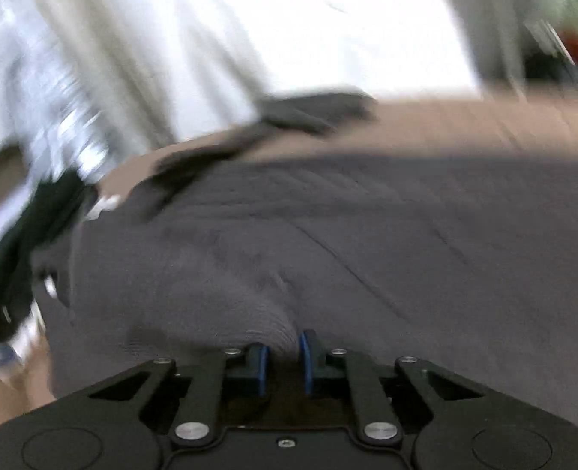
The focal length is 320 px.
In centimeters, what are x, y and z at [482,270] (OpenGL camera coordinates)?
(11.2, -1.8, -16.1)

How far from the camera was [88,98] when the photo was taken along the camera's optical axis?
107.6cm

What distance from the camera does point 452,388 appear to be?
7.3 cm

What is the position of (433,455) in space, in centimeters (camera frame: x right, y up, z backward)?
(2.7, -3.9, -4.5)

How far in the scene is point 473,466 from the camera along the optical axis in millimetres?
39

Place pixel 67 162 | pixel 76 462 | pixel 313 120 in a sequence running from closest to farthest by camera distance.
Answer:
pixel 76 462 < pixel 313 120 < pixel 67 162

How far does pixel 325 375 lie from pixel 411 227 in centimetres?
13.7

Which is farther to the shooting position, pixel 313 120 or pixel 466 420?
pixel 313 120

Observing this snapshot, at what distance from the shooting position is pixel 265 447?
0.051 m

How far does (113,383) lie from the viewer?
72 mm

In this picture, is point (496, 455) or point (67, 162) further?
point (67, 162)

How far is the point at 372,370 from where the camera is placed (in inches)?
3.28

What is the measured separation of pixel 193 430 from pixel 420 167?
0.783 ft

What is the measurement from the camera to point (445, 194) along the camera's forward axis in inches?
8.27

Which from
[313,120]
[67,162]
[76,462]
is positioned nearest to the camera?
[76,462]

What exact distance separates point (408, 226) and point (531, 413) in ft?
0.516

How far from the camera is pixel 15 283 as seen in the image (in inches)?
13.42

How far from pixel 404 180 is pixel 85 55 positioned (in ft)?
4.672

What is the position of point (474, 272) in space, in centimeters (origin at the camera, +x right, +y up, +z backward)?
(10.7, -1.9, -16.3)

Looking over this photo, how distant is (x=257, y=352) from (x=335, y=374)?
0.090 feet

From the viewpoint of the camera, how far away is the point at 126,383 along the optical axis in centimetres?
7.4

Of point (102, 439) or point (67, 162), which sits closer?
point (102, 439)
